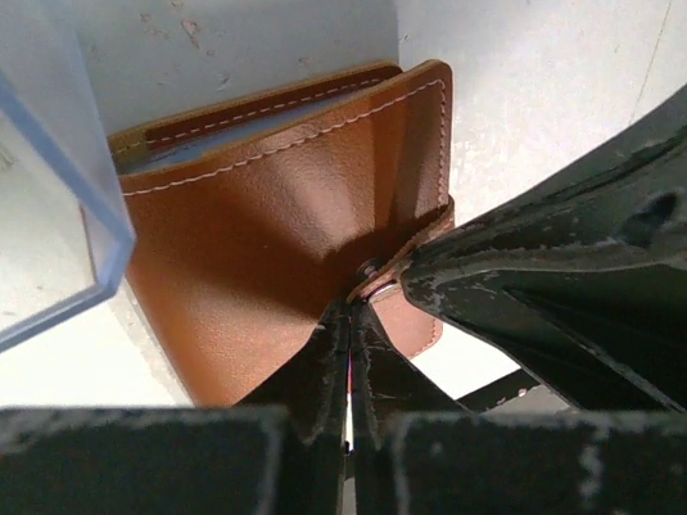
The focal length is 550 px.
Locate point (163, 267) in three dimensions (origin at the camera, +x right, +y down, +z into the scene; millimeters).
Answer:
(-37, 2, 116)

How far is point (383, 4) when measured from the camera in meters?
0.115

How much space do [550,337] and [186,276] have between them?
0.079 metres

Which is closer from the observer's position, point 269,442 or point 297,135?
point 269,442

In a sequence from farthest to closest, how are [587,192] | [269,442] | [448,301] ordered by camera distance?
[448,301] → [587,192] → [269,442]

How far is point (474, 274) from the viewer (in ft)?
0.381

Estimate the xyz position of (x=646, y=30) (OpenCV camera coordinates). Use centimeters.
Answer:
(8.6, -6.5, 15.2)

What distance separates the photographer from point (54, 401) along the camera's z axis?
0.488 feet

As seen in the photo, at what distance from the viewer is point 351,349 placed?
0.357 feet

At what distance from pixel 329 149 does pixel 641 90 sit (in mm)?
112

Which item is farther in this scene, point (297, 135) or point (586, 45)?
point (586, 45)

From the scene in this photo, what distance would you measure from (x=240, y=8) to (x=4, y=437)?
0.299ft

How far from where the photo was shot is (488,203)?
0.172 m

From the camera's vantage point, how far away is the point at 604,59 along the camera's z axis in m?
0.153

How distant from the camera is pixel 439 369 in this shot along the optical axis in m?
0.226

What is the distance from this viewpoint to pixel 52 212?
115mm

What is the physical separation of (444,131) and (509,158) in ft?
0.135

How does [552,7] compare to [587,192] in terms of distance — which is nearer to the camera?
[587,192]

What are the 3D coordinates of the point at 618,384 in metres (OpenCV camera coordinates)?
(0.055, 0.025, 0.109)

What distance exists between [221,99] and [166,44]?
0.052 feet

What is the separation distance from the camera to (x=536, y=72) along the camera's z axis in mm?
145

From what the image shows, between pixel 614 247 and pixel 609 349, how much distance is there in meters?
0.033

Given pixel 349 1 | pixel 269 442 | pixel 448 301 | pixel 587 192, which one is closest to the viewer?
pixel 269 442
